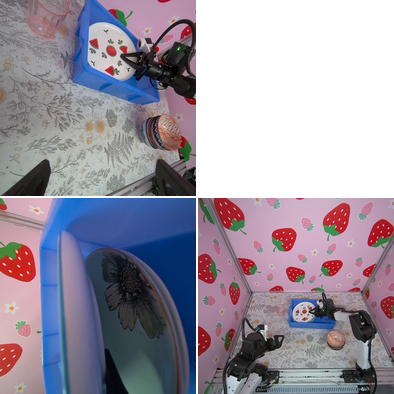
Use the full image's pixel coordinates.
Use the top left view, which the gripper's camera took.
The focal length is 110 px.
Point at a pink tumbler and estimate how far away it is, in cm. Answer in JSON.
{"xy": [47, 16], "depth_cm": 24.0}
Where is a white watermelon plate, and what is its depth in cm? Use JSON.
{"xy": [104, 39], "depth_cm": 38.5}
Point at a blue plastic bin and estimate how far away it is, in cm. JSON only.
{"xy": [112, 88], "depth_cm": 35.4}
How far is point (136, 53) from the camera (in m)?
0.39
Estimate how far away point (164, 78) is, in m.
0.39
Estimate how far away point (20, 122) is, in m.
0.23
